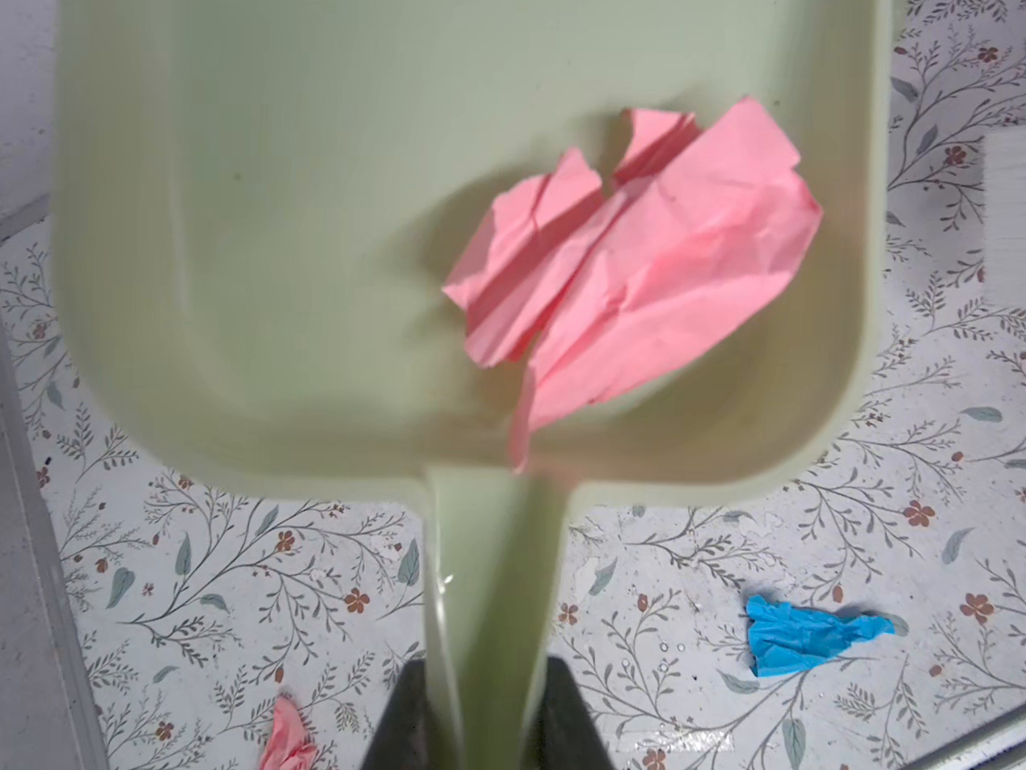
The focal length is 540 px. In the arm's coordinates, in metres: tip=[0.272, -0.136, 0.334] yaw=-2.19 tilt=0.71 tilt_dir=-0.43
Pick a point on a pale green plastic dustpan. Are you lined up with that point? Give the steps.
Pale green plastic dustpan: at (327, 64)
Going straight down, the gripper lands at: (478, 695)
Offset right in the picture ≈ -0.023 m
Offset up in the picture ≈ 0.101 m
Picture right, in the arm's axes = (cos(yaw), sin(yaw)) = (cos(-2.19), sin(-2.19)) = (-0.580, -0.814)
Picture up, in the arm's axes = (-sin(yaw), cos(yaw)) = (0.814, -0.580)
Move = offset right * picture right + offset up * picture up = -0.023 * (-0.580, -0.814) + 0.101 * (0.814, -0.580) = (0.096, -0.040) m
Target = tip + move = (0.272, -0.136) + (0.096, -0.040) = (0.368, -0.176) m
Distance to move = sqrt(0.096^2 + (-0.040)^2) = 0.104 m
Lined up (within 0.02 m)? 0.104 >= 0.02, so no
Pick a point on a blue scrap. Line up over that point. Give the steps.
Blue scrap: at (796, 636)
Going straight down, the gripper lands at: (478, 695)
Offset right in the picture ≈ 0.170 m
Offset up in the picture ≈ -0.049 m, after correcting for the viewing angle (in raw pixels, the point is above the landing spot)
Picture right, in the arm's axes = (cos(yaw), sin(yaw)) = (cos(-2.19), sin(-2.19)) = (-0.580, -0.814)
Picture up, in the arm's axes = (-sin(yaw), cos(yaw)) = (0.814, -0.580)
Move = offset right * picture right + offset up * picture up = 0.170 * (-0.580, -0.814) + (-0.049) * (0.814, -0.580) = (-0.138, -0.110) m
Target = tip + move = (0.272, -0.136) + (-0.138, -0.110) = (0.134, -0.246) m
Distance to move = sqrt((-0.138)^2 + (-0.110)^2) = 0.176 m
Lined up before the move (within 0.02 m)? 0.176 >= 0.02, so no
